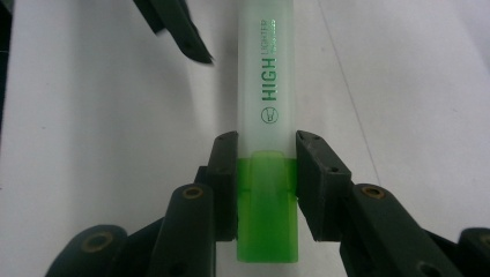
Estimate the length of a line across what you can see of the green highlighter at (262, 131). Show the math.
Real size ≈ 1.9 cm
Edge pixels: (239, 131), (294, 131)
Apparent size = 294 - 239 = 55 px
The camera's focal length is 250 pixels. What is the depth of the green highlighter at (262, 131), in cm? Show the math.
Distance from the camera = focal length · real size / apparent size = 250 · 1.9 / 55 = 8.6 cm
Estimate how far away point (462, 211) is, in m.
0.135
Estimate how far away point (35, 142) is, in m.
0.135
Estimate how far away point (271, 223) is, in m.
0.082
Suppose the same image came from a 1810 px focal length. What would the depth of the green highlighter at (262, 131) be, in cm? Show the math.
Distance from the camera = focal length · real size / apparent size = 1810 · 1.9 / 55 = 62.5 cm
